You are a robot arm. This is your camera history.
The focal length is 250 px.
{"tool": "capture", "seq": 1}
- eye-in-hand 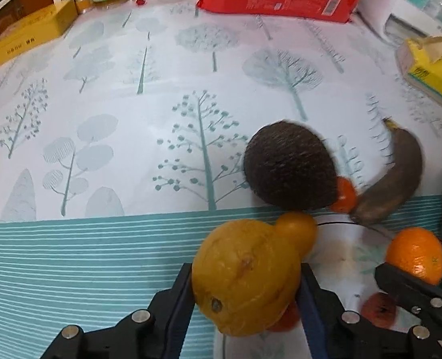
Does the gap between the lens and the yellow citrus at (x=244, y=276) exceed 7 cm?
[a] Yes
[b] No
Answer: a
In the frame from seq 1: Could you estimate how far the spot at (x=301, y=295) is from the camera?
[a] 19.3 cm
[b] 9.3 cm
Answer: b
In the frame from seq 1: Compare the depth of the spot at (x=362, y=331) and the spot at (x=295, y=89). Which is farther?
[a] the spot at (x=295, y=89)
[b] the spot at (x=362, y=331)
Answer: a
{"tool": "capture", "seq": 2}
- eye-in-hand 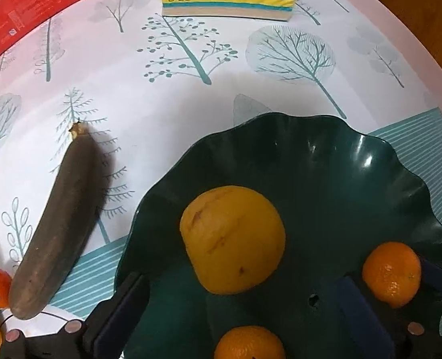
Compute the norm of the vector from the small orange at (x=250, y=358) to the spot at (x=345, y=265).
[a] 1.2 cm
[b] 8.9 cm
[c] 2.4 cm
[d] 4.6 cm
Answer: b
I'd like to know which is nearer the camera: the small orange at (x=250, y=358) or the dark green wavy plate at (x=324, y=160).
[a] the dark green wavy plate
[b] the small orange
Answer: b
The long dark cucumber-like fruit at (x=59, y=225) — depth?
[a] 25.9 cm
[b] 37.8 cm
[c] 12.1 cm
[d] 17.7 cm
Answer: c
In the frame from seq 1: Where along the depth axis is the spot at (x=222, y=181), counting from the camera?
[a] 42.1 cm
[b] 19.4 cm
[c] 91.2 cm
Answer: b
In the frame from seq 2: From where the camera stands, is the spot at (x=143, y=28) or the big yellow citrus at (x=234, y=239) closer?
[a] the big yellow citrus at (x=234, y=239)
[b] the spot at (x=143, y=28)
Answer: a
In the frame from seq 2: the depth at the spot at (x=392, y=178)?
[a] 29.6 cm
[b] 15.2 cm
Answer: b
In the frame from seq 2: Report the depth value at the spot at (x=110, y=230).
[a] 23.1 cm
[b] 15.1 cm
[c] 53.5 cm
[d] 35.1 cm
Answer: b
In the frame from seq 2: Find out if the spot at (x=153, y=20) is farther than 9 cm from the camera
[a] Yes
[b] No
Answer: a
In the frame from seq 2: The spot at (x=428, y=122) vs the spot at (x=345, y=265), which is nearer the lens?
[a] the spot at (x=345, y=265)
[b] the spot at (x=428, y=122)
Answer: a
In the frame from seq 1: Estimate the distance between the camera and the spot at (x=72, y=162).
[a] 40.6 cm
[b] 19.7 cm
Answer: b
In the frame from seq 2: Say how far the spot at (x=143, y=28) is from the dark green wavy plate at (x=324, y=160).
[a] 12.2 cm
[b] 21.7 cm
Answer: b
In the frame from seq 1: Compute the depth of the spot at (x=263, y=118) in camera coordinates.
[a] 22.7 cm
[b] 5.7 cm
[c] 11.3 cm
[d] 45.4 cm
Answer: a
